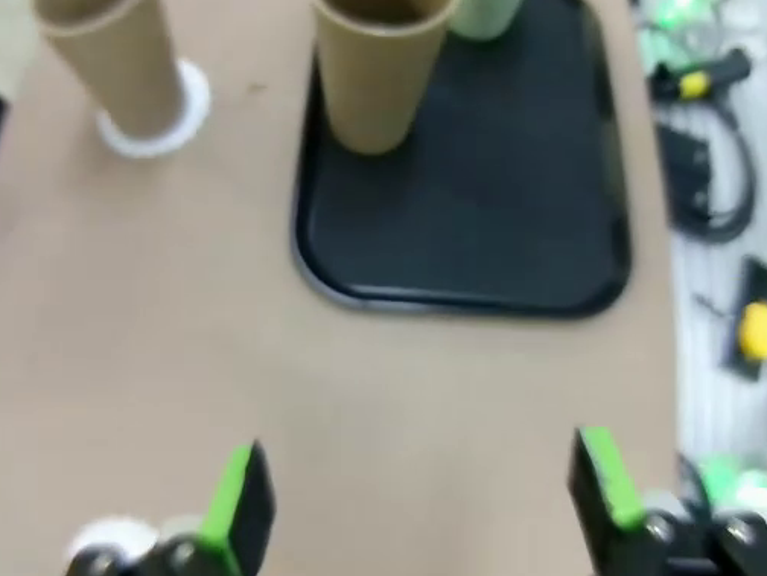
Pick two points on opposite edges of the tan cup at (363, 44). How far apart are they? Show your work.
Actual size: about 7.2 cm
Opposite edges: (318, 44), (442, 44)
Size in pixels = 442 - 318 = 124 px
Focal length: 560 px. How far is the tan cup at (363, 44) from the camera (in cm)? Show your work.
Depth = focal length * actual size / size in pixels = 560 * 7.2 / 124 = 32.5 cm
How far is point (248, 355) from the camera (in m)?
0.38
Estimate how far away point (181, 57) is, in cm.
44.7
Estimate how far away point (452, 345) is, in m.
0.39
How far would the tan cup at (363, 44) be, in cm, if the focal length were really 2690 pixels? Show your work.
Depth = focal length * actual size / size in pixels = 2690 * 7.2 / 124 = 156.2 cm
